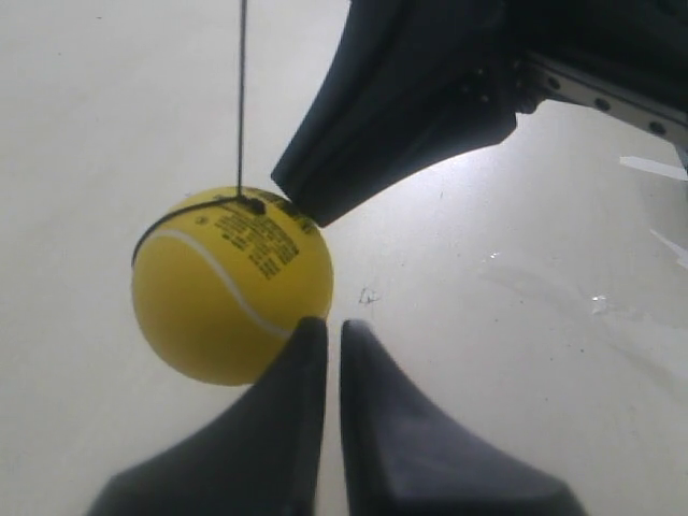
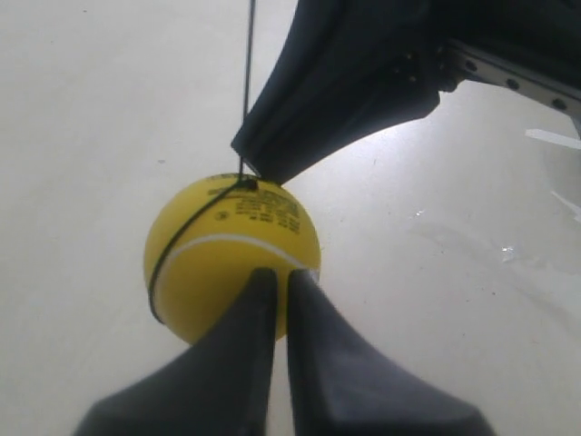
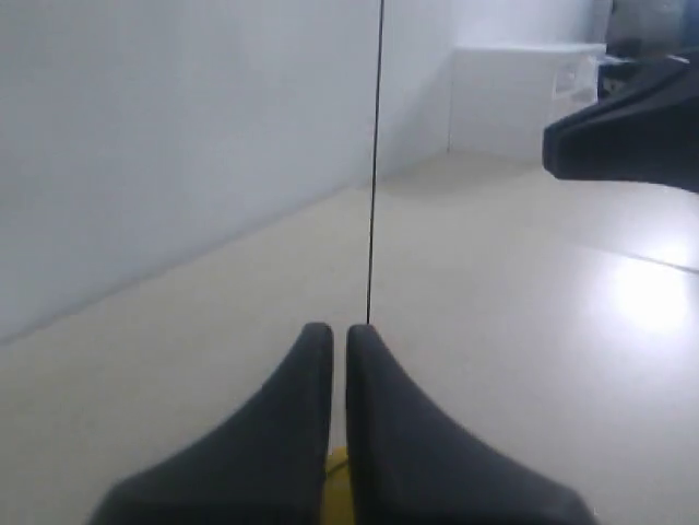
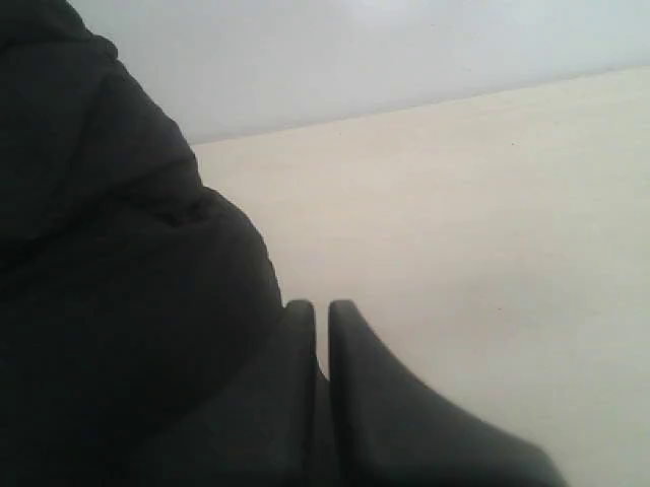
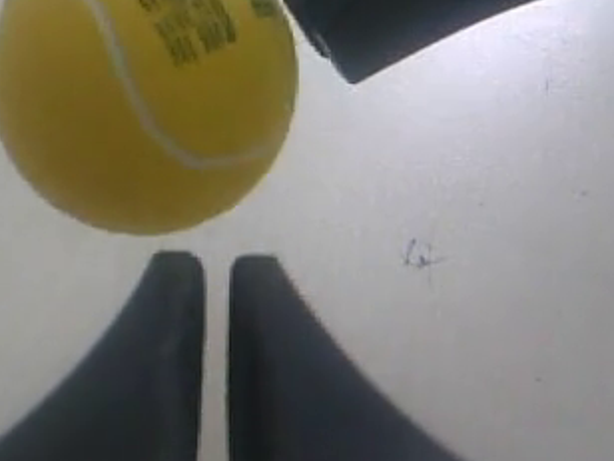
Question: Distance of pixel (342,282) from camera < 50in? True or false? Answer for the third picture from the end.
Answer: True.

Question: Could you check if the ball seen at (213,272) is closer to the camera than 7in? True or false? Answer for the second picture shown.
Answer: True.

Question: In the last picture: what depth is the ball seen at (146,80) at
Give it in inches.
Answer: In camera coordinates, the ball seen at (146,80) has a depth of 4.1in.

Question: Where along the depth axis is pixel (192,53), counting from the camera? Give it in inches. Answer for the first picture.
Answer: The estimated depth of pixel (192,53) from the camera is 17.9in.

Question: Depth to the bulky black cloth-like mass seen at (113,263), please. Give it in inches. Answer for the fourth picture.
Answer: The range from the camera to the bulky black cloth-like mass seen at (113,263) is 5.9in.

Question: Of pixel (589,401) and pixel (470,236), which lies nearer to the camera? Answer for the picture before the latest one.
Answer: Of pixel (589,401) and pixel (470,236), nearest the camera position is pixel (589,401).

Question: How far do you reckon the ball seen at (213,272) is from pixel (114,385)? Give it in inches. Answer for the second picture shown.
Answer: As the crow flies, the ball seen at (213,272) to pixel (114,385) is 4.5in.

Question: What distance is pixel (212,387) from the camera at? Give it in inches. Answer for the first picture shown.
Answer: From the lens, pixel (212,387) is about 8.8in away.

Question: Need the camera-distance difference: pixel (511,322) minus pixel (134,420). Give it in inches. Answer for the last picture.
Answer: Pixel (511,322) is farther from the camera than pixel (134,420) by 7.9in.

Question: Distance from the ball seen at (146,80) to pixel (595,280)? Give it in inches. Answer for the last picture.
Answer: The Euclidean distance from pixel (595,280) to the ball seen at (146,80) measures 8.6in.

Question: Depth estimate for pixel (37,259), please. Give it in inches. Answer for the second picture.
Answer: Along the camera's viewing axis, pixel (37,259) is 9.6in out.

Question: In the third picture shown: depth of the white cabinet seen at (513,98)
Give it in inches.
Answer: The depth of the white cabinet seen at (513,98) is 44.1in.

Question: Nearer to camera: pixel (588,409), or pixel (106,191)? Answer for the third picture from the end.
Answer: Depth-wise, of pixel (588,409) and pixel (106,191), the nearer is pixel (588,409).

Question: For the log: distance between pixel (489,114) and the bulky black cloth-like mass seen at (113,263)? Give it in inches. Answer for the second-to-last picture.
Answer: The distance of pixel (489,114) from the bulky black cloth-like mass seen at (113,263) is about 23.1in.

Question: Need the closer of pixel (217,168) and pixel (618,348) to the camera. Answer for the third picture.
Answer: Of pixel (618,348) and pixel (217,168), the one nearer the lens is pixel (618,348).

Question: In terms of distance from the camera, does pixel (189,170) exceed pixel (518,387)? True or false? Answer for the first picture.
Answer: True.

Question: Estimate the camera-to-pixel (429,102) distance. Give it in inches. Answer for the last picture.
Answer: The distance between the lens and pixel (429,102) is 13.4in.

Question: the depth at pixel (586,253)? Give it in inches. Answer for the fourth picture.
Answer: The z-distance from the camera to pixel (586,253) is 16.0in.

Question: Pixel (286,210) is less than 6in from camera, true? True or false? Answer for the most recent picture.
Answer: False.

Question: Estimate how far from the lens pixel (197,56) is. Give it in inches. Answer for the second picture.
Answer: From the lens, pixel (197,56) is about 17.3in away.

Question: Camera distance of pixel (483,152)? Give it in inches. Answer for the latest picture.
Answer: The depth of pixel (483,152) is 12.9in.

